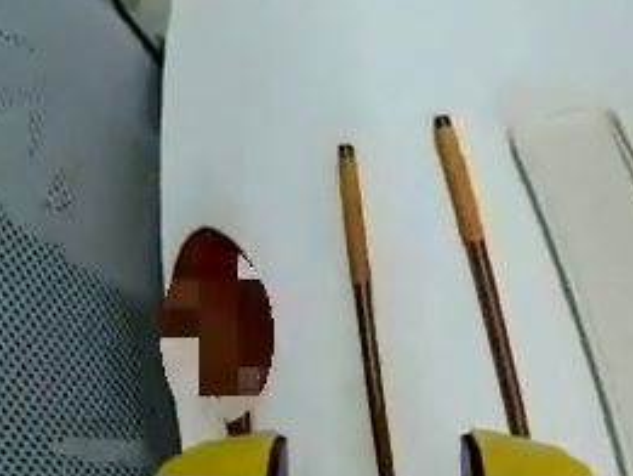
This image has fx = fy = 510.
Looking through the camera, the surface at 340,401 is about 18.7 cm away.
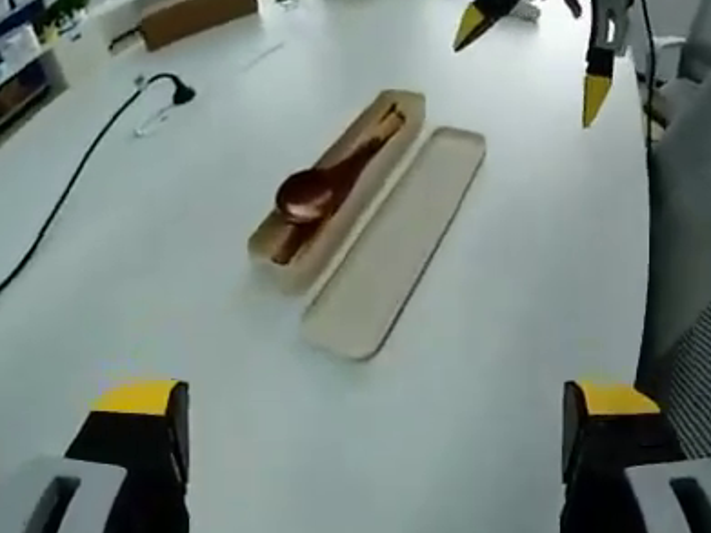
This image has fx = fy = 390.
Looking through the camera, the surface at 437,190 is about 31.1 cm away.
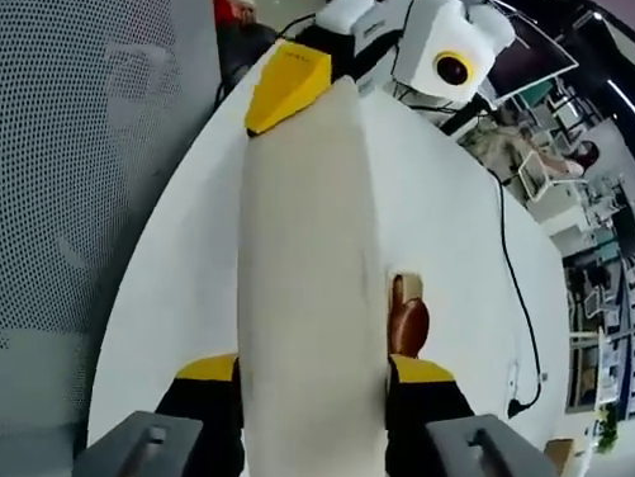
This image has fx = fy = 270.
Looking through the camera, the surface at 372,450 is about 7.7 cm away.
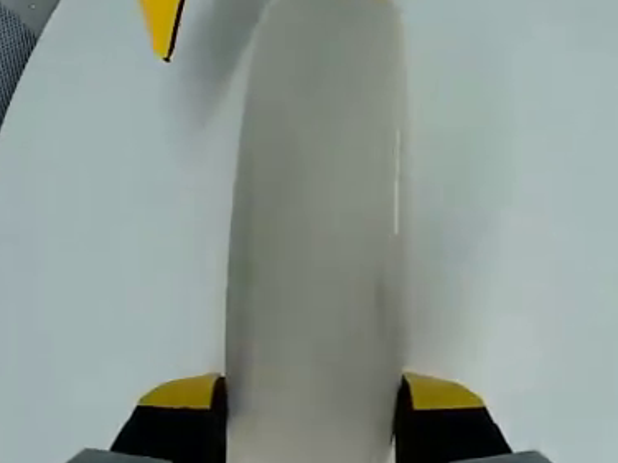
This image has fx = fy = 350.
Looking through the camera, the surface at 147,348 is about 14.2 cm away.
